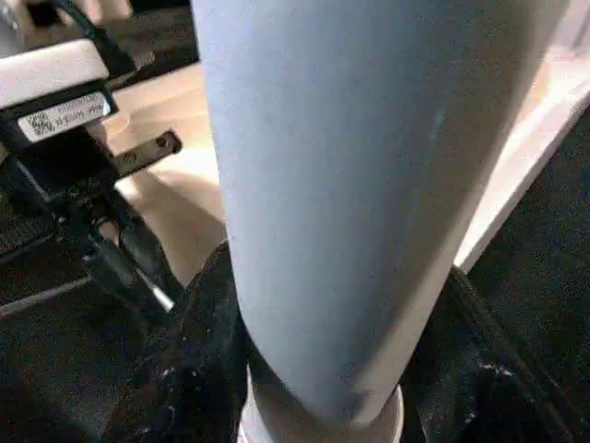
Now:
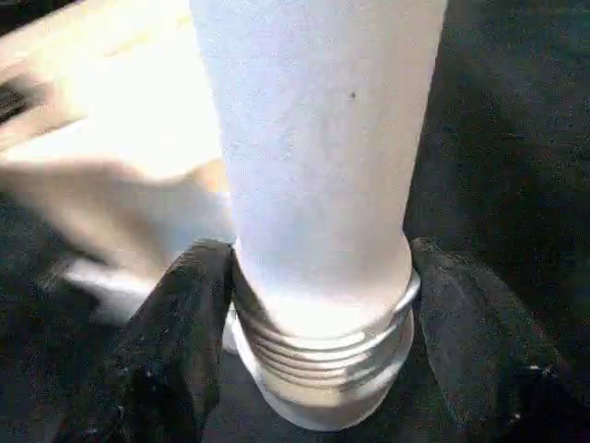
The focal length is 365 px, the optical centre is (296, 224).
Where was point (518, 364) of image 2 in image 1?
on the gripper
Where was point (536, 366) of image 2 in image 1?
on the gripper
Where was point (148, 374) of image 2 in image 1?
on the gripper
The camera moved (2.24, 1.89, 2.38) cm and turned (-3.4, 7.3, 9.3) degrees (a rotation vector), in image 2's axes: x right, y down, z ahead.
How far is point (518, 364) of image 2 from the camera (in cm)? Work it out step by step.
Match in image 1: it moves with the camera, so can't triangulate
Depth by eye ~ 5.9 cm
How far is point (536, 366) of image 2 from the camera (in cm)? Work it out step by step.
Match in image 1: it moves with the camera, so can't triangulate
Depth by eye ~ 5.8 cm
